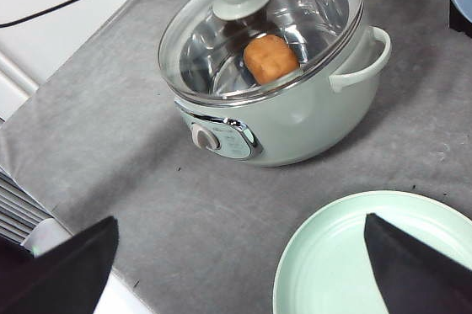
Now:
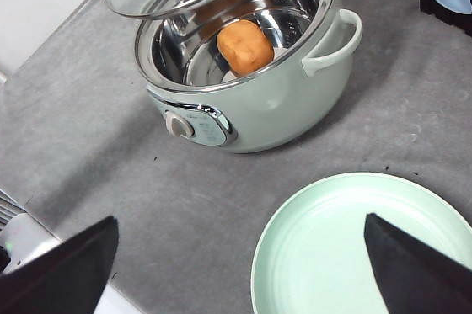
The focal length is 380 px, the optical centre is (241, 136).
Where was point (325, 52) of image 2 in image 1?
[353, 69]
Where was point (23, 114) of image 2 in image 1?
[53, 121]
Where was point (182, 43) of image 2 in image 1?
[209, 56]
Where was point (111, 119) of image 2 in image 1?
[137, 129]
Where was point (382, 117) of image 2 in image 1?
[409, 134]
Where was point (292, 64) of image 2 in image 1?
[319, 80]
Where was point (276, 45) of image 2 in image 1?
[302, 61]
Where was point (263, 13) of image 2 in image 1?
[290, 28]
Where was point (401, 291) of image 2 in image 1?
on the gripper
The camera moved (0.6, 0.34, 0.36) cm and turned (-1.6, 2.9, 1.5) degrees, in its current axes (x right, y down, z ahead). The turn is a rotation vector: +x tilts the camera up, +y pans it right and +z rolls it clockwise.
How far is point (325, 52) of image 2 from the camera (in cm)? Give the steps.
In image 1: (353, 69)
Lens distortion: small
With the camera's turn undone = (353, 69) rotated by (1.6, -2.9, -1.5) degrees = (331, 56)
Parallax in x = 331 − 325 = 6 px, too small to triangulate
Estimated depth ≈ 37.3 cm
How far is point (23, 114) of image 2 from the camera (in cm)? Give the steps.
In image 1: (53, 121)
Lens distortion: small
With the camera's turn undone = (53, 121) rotated by (1.6, -2.9, -1.5) degrees = (28, 115)
Parallax in x = 28 − 23 = 5 px, too small to triangulate
Estimated depth ≈ 70.9 cm
